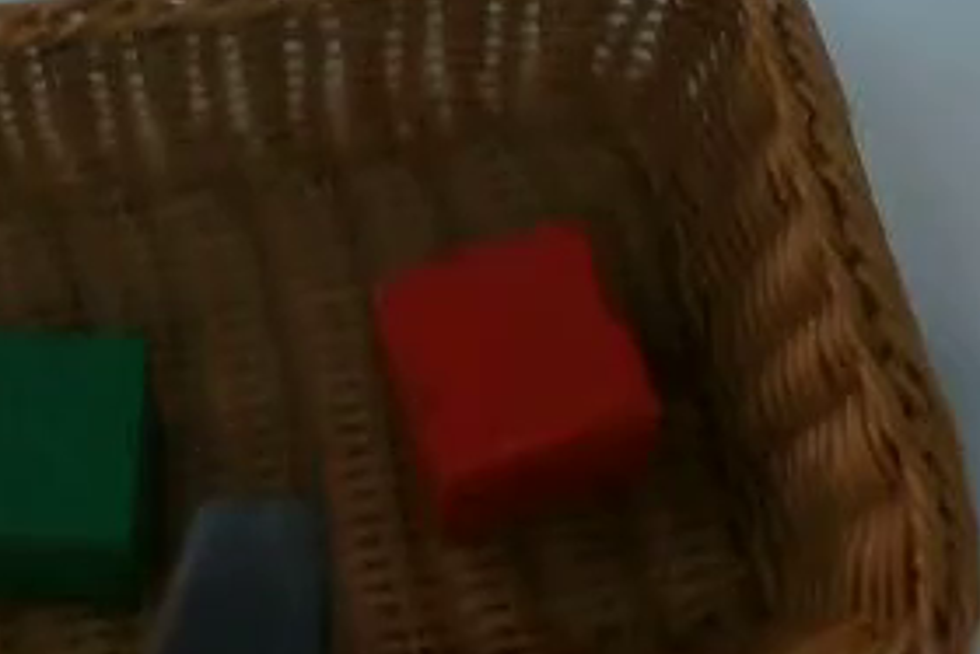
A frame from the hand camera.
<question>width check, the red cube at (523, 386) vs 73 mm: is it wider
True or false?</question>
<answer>false</answer>
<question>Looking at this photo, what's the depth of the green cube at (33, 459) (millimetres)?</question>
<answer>455 mm</answer>
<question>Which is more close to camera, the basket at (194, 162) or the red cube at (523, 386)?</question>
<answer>the red cube</answer>
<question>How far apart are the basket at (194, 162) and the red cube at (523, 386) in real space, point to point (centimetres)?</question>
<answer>11.5 cm</answer>
